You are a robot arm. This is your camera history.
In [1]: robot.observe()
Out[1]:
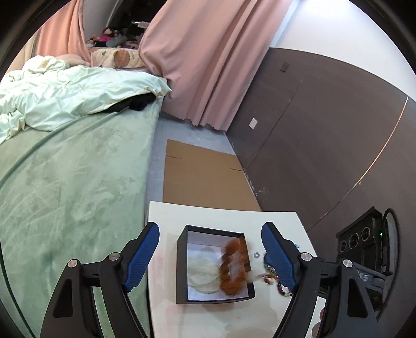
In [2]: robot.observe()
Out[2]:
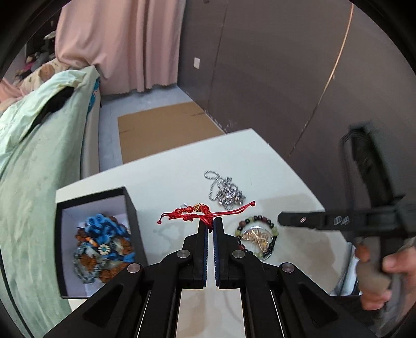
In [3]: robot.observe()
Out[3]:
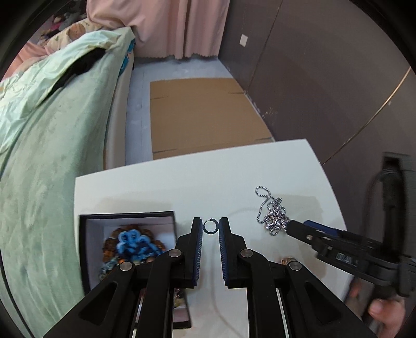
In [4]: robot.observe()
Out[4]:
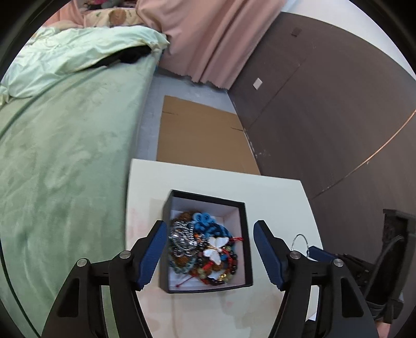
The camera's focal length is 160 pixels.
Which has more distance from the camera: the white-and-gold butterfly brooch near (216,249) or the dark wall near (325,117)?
The dark wall.

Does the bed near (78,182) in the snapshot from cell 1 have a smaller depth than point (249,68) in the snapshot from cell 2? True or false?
True.

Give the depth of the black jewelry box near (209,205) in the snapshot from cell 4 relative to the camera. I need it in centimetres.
About 21.1 centimetres.

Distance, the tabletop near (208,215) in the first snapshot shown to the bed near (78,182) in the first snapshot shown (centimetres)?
About 29.2 centimetres.

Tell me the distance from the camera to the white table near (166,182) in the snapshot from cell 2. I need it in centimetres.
About 24.2 centimetres.

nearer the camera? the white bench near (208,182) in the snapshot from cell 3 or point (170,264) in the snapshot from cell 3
Point (170,264) in the snapshot from cell 3.

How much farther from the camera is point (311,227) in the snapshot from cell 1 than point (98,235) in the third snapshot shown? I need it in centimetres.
55.5 centimetres.

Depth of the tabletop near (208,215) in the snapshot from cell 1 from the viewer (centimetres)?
About 33.6 centimetres.

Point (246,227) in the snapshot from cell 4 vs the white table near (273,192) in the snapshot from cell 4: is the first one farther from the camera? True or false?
False.

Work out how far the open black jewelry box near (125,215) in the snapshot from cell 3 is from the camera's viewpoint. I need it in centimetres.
About 13.3 centimetres.

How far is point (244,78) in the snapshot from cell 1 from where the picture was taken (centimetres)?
About 129.8 centimetres.

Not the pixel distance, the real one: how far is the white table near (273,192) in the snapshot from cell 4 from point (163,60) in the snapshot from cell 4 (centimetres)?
About 145.9 centimetres.

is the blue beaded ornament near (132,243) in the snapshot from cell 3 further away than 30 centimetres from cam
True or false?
False.

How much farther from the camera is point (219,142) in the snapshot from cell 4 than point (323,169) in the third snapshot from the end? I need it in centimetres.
54.4 centimetres.

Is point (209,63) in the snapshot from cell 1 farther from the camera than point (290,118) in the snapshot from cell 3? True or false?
True.

